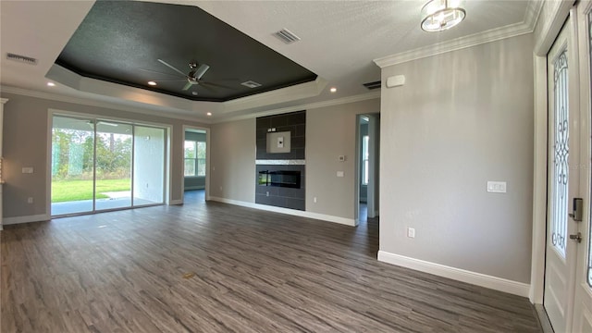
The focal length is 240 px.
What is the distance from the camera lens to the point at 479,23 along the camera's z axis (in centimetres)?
245

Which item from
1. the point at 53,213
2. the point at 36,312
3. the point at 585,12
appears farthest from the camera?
the point at 53,213

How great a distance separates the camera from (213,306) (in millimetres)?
2285

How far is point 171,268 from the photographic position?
3049 mm

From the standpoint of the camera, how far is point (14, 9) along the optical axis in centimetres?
234

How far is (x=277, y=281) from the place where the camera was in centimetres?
278

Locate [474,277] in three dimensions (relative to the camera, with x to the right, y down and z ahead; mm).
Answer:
(2031, 1265, 2719)

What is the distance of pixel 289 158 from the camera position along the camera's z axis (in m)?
6.52

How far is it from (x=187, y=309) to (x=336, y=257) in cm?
206

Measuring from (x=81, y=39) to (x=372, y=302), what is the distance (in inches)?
207

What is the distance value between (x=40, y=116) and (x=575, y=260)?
852cm

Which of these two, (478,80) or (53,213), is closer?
(478,80)

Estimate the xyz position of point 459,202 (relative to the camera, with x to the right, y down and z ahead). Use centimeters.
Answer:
(191, 42, 281)

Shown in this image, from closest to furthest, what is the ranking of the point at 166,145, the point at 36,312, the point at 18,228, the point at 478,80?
1. the point at 36,312
2. the point at 478,80
3. the point at 18,228
4. the point at 166,145

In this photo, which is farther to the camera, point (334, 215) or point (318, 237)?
point (334, 215)

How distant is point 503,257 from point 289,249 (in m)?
2.69

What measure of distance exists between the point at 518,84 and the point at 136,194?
8.60 metres

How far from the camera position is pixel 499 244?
2596mm

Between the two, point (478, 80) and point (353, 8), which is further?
point (478, 80)

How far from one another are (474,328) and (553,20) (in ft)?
8.22

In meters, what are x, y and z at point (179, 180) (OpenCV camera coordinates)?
(-3.74, 0.46, 7.71)

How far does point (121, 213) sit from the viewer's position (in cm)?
620

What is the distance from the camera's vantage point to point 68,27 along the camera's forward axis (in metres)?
2.66
